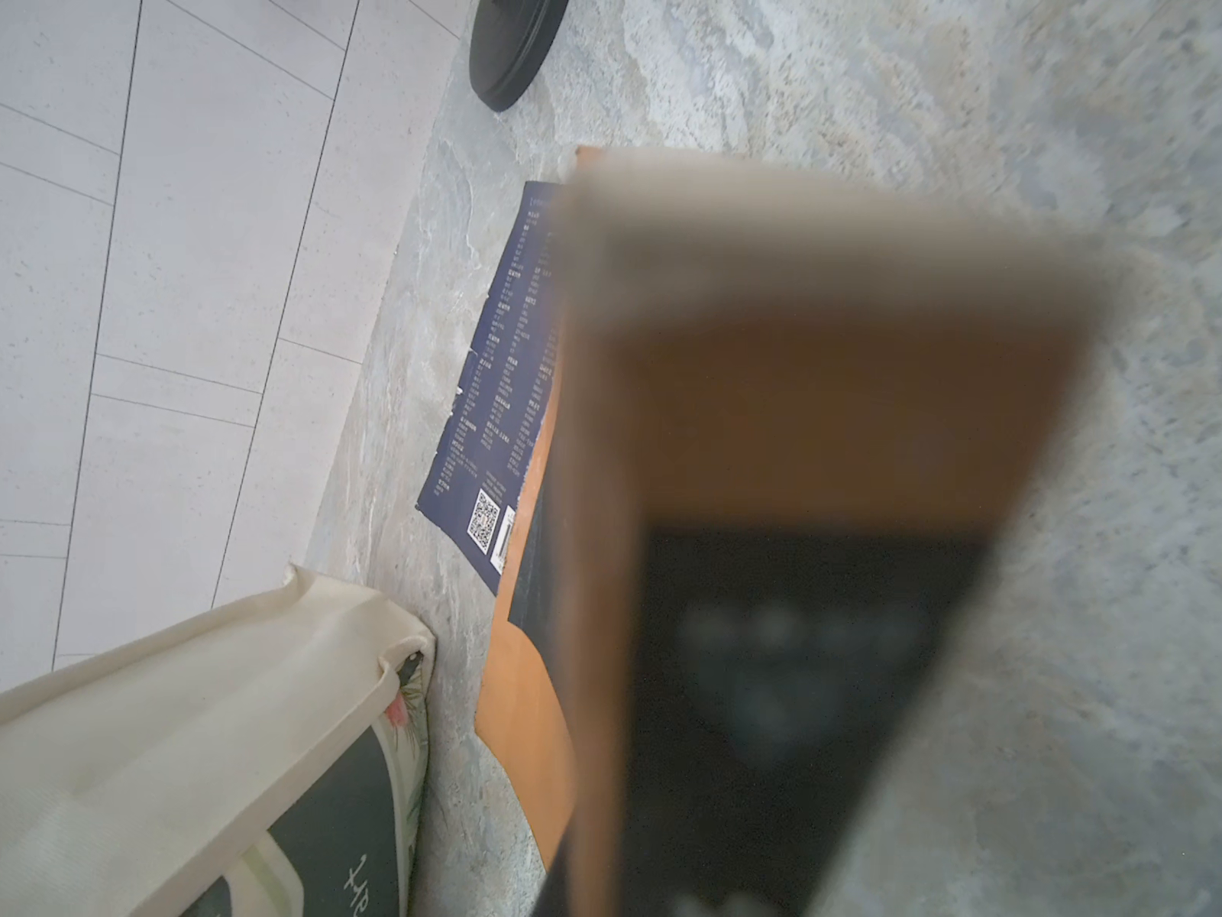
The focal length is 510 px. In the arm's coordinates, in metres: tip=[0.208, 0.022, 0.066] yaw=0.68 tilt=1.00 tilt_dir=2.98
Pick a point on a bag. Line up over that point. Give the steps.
Bag: at (203, 772)
Going straight down, the gripper lands at: (820, 720)
Error right in the image: about -0.204 m
Error up in the image: about -0.034 m
Image right, in the arm's axes = (cos(yaw), sin(yaw)) = (cos(0.68), sin(0.68)) = (0.778, 0.629)
Image up, in the arm's axes = (-sin(yaw), cos(yaw)) = (-0.629, 0.778)
Move = error right * image right + error up * image up = -0.204 * (0.778, 0.629) + (-0.034) * (-0.629, 0.778) = (-0.137, -0.155) m
Target = tip + move = (0.208, 0.022) + (-0.137, -0.155) = (0.071, -0.133) m
Length of the move = sqrt((-0.137)^2 + (-0.155)^2) = 0.207 m
Already lined up (within 0.02 m)? 0.207 >= 0.02, so no
